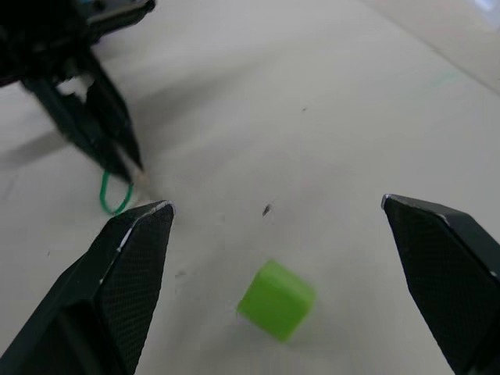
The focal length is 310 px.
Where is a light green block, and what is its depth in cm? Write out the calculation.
Location: (277, 298)
Opposite edges: (251, 283), (304, 318)
Span in the image = sqrt((304 - 251)^2 + (318 - 283)^2) = 64 px
Actual span ≈ 2.7 cm
Depth = focal length * actual span / span in the image = 310 * 2.7 / 64 = 13.1 cm
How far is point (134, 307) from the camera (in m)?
0.070
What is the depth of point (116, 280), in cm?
6.2
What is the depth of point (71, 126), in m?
0.146
